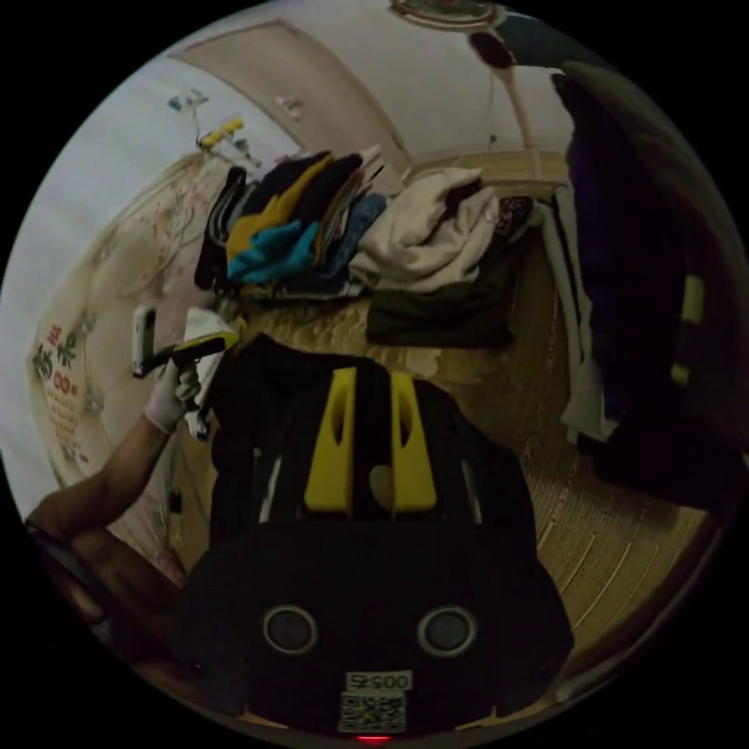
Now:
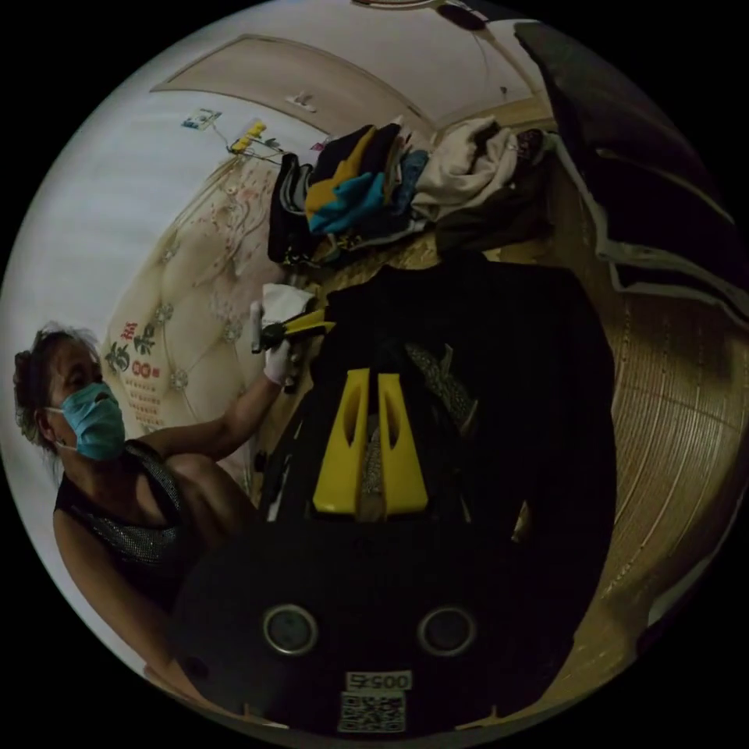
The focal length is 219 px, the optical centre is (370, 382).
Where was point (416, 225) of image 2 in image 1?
[351, 289]
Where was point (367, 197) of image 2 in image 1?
[291, 252]
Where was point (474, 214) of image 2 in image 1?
[417, 305]
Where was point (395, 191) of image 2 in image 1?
[333, 246]
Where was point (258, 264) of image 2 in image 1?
[187, 283]
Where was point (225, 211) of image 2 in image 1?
[168, 215]
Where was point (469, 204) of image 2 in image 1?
[415, 286]
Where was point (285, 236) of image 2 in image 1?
[210, 266]
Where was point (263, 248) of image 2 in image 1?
[194, 267]
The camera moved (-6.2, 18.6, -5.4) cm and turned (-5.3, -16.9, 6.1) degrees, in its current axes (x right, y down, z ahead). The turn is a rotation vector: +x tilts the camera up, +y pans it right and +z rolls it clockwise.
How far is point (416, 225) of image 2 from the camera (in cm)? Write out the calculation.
Match in image 1: (351, 289)
Lens distortion: too large to triangulate
Estimated depth ≈ 55.7 cm
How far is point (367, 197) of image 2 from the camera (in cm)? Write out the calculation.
Match in image 1: (291, 252)
Lens distortion: too large to triangulate
Estimated depth ≈ 43.4 cm
